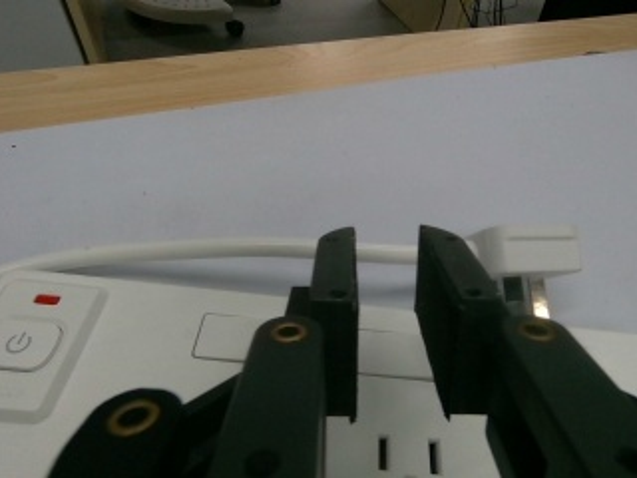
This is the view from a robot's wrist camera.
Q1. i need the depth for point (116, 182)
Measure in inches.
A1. approx. 7.6 in

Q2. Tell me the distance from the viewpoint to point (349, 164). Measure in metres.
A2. approx. 0.212 m

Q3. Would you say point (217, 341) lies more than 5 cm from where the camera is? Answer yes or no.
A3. yes

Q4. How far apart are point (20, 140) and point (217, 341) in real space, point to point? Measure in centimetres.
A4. approx. 15.8 cm

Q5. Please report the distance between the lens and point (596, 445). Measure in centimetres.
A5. approx. 4.7 cm

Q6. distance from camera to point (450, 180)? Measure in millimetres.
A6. approx. 210 mm

